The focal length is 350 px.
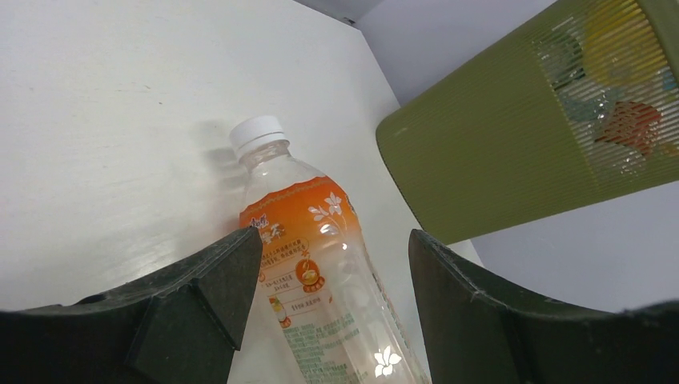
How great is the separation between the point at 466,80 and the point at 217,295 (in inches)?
14.98

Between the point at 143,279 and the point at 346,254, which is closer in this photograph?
the point at 143,279

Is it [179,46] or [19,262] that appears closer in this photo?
[19,262]

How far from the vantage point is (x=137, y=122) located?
0.177 meters

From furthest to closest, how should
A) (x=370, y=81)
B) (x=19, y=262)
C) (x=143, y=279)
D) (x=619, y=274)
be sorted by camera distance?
1. (x=619, y=274)
2. (x=370, y=81)
3. (x=19, y=262)
4. (x=143, y=279)

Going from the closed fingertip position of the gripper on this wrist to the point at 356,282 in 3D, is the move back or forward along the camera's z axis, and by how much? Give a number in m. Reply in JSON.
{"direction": "forward", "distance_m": 0.020}

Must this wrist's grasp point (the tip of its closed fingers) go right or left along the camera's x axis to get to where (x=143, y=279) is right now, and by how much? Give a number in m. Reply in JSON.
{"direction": "left", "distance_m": 0.047}

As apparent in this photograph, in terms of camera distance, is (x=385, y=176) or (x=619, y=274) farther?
(x=619, y=274)

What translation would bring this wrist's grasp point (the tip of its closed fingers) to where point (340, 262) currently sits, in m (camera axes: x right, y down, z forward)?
(0.003, 0.015, 0.018)

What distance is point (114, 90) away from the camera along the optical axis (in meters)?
0.175

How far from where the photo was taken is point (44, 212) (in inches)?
5.08

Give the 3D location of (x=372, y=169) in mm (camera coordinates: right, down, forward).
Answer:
(33, -32, 409)

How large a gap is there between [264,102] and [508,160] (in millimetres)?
280

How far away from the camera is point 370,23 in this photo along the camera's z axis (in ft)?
2.182

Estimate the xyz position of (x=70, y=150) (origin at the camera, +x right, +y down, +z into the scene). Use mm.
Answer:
(-116, -20, 145)

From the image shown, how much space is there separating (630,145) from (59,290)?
0.476m

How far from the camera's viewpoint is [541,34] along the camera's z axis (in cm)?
35.5

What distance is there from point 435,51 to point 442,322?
627mm

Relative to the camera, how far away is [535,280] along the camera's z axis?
2.234ft

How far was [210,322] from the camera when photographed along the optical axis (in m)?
0.097

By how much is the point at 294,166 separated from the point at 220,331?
10.3 cm

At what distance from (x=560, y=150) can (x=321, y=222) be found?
327 millimetres

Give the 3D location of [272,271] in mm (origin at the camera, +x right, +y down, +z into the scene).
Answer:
(-35, 37, 168)

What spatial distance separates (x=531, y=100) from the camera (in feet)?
1.199

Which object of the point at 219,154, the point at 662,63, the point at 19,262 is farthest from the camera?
the point at 662,63

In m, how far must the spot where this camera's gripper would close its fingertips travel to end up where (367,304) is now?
0.045

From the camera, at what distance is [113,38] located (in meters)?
0.186
